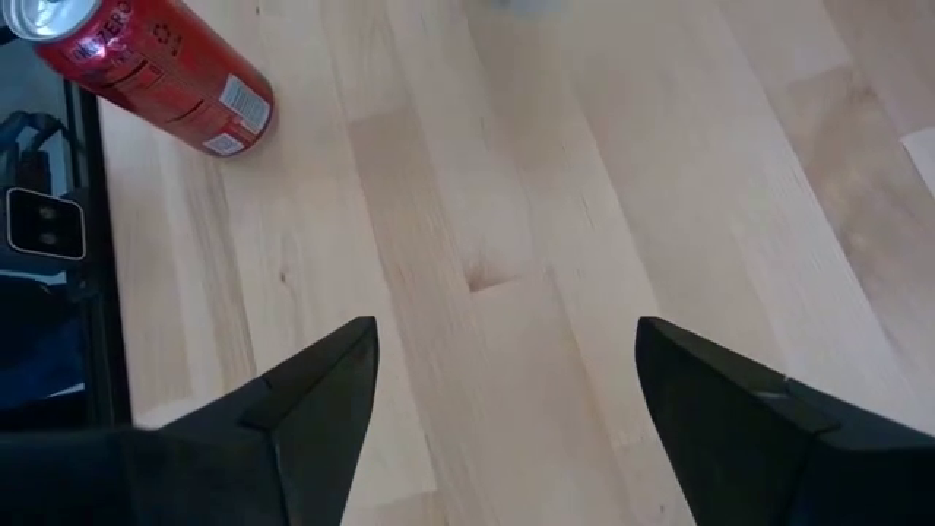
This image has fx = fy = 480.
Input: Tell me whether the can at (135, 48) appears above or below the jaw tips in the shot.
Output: above
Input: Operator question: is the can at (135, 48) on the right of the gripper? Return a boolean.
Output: false
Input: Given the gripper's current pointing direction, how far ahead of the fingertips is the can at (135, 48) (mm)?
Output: 143
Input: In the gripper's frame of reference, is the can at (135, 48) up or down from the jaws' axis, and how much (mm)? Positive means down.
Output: -72
